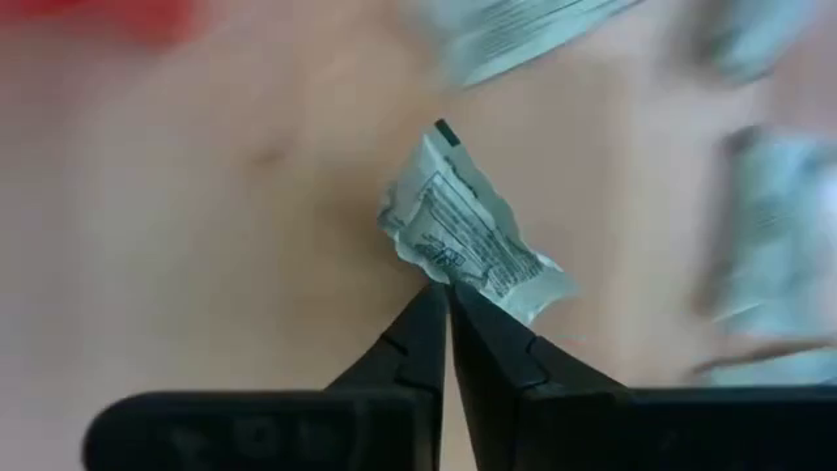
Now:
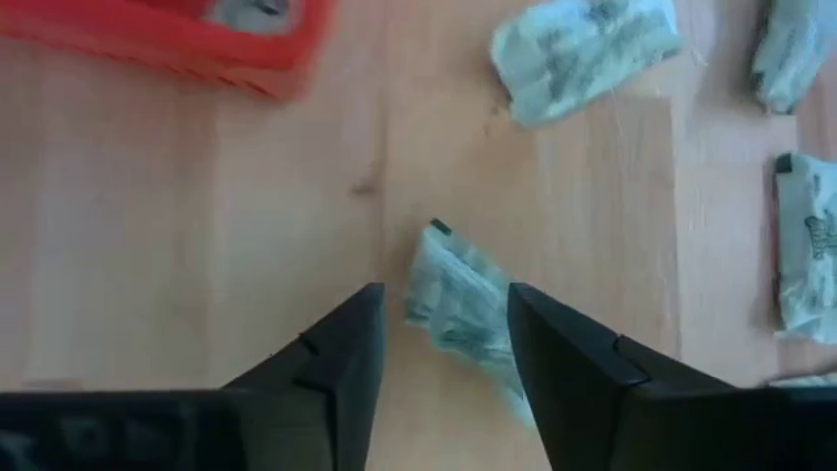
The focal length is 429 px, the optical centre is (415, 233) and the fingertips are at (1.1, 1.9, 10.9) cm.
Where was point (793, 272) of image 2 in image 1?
[737, 258]
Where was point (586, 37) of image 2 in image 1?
out of view
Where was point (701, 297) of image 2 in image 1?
[639, 279]
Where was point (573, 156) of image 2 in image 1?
[513, 121]
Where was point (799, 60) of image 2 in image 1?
[773, 23]
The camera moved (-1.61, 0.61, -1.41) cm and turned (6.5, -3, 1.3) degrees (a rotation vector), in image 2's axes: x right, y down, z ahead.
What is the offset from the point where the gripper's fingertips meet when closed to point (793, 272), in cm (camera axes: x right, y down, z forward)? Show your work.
Same point in image 1: (737, 258)
Lens distortion: small
Without the rotation = (737, 258) rotated by (-6.5, 3, -1.3) degrees = (779, 301)
Disparity in y = 301 - 272 = 29 px
Pixels from centre = 301 - 233 = 68 px
Depth = (focal length × move down - pixels from centre × move ahead) / disparity = (429 × 0.61 - 68 × (-1.41)) / 29 = (261.69 - (-95.88)) / 29 = 357.57 / 29 = 12.3 cm
Right of the camera ≈ 11.0 cm
Down from the camera ≈ 1.2 cm
From the fingertips = (right, down, depth) - fingertips = (11.0, 1.2, 12.3) - (1.1, 1.9, 10.9) = (9.9, -0.7, 1.4) cm
Is that point where the fingertips would close? no
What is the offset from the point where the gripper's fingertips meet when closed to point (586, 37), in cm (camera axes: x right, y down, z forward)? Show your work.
Same point in image 1: out of view, so can't triangulate
Depth ≈ 11.7 cm
Right of the camera = (x - centre x) × depth / focal length = (586 - 415) × 11.7 / 429 = 4.7 cm
Down from the camera = (y - centre y) × depth / focal length = (37 - 233) × 11.7 / 429 = -5.3 cm
From the fingertips = (right, down, depth) - fingertips = (4.7, -5.3, 11.7) - (1.1, 1.9, 10.9) = (3.6, -7.2, 0.8) cm
Is that point where the fingertips would close? no
